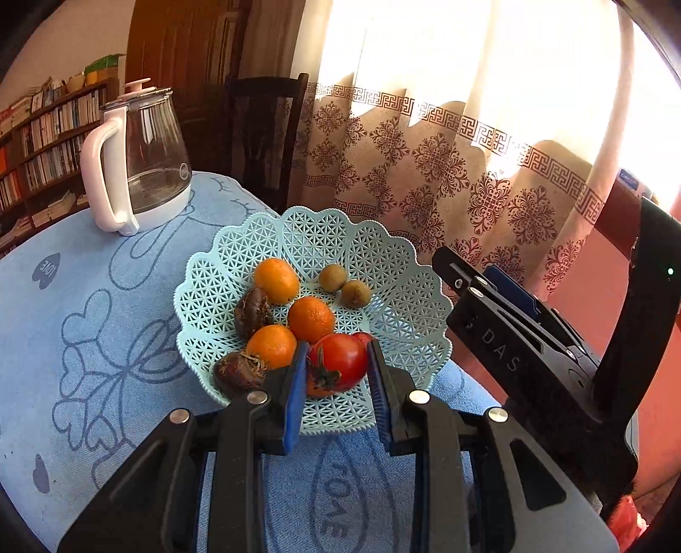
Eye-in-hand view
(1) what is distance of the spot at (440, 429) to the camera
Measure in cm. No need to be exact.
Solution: 6cm
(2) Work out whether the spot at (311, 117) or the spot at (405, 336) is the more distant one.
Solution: the spot at (311, 117)
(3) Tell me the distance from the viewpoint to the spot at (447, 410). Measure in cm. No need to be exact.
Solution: 7cm
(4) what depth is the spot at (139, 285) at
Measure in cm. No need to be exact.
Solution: 22cm
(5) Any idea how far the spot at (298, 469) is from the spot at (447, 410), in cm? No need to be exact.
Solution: 13cm
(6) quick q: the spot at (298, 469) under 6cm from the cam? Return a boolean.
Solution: false
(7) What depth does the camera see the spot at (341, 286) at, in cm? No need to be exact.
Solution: 25cm
